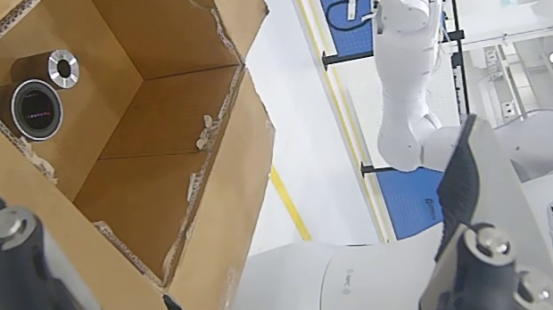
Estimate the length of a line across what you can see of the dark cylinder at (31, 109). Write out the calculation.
Real size ≈ 5.3 cm
Edges: (8, 85), (54, 134)
Size in pixels = √((54 - 8)² + (134 - 85)²) = 67 px
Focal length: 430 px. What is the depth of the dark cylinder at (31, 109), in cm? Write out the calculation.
Depth = focal length · real size / size in pixels = 430 · 5.3 / 67 = 34.0 cm
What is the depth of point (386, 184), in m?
3.935
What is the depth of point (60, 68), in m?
0.403
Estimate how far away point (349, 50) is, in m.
3.608
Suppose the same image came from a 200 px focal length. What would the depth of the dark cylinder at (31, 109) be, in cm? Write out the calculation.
Depth = focal length · real size / size in pixels = 200 · 5.3 / 67 = 15.8 cm
